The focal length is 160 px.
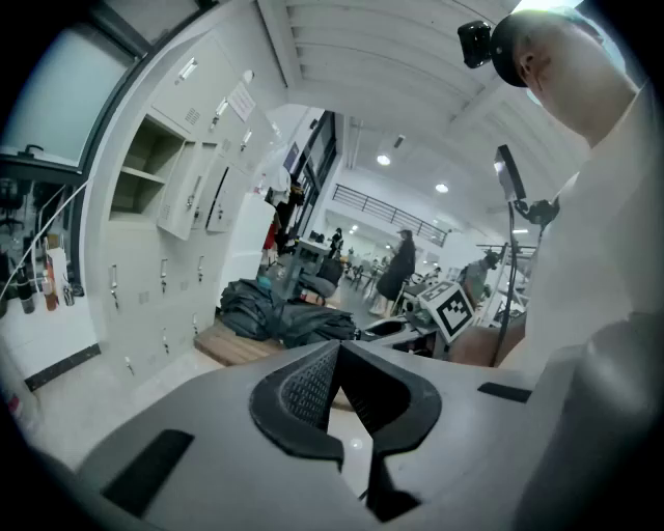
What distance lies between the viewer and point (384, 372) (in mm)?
66

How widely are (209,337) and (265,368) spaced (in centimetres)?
149.3

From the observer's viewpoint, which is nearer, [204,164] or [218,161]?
[204,164]

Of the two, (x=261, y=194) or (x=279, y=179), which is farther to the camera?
(x=279, y=179)

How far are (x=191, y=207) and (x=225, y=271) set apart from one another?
31.71 inches

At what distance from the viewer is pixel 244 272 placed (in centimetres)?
140.1

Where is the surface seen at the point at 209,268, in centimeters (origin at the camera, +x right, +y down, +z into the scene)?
(-90.0, 1.8, 96.0)

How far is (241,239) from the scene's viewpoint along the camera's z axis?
1.204m

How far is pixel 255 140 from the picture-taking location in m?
0.871

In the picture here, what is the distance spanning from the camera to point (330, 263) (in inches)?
87.80

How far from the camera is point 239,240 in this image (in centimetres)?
118.2

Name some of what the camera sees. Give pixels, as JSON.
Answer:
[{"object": "umbrella", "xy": [279, 310]}]

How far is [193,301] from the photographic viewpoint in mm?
876

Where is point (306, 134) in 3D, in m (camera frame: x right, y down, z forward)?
(-0.487, -2.379, 2.320)

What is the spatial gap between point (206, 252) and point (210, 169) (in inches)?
25.12

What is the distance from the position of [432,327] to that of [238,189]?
4.248ft

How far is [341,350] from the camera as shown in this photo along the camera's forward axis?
3.74 inches

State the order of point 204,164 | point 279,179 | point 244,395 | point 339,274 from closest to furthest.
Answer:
point 244,395 → point 204,164 → point 279,179 → point 339,274
